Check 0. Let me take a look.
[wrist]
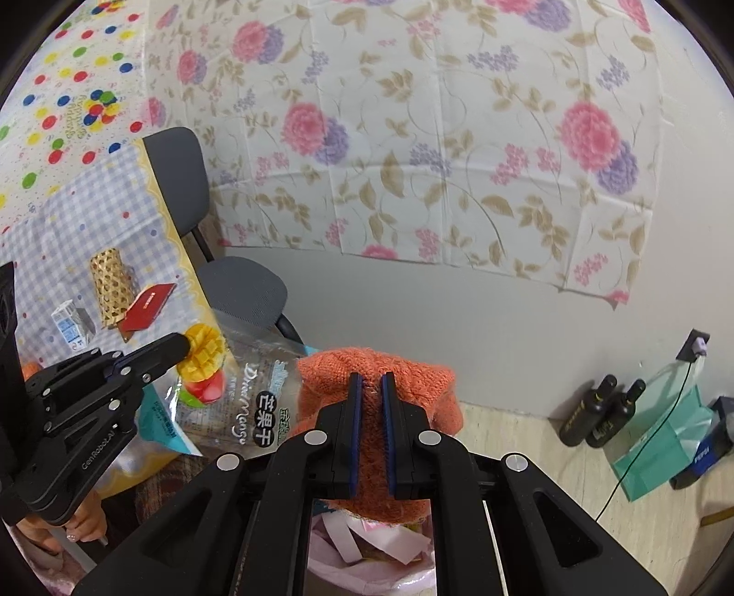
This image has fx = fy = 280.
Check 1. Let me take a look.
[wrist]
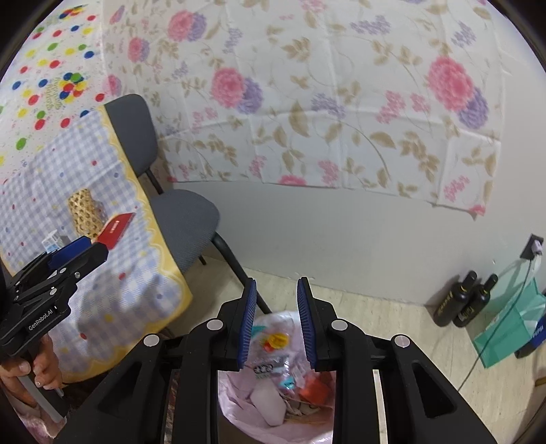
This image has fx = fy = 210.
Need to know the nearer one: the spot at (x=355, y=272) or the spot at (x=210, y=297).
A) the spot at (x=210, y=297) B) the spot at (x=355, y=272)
B
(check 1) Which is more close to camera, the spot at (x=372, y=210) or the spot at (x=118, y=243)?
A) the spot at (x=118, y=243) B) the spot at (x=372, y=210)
A
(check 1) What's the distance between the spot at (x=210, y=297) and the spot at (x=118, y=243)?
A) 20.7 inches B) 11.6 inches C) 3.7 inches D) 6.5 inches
A
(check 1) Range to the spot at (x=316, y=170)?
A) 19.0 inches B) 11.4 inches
A
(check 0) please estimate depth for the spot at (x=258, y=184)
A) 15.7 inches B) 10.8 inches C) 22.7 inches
C
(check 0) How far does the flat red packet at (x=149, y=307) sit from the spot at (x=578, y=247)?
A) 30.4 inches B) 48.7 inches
A
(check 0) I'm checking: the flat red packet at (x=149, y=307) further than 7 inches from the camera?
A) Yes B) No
A
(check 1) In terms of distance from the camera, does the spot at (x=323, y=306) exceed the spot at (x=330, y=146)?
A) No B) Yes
A
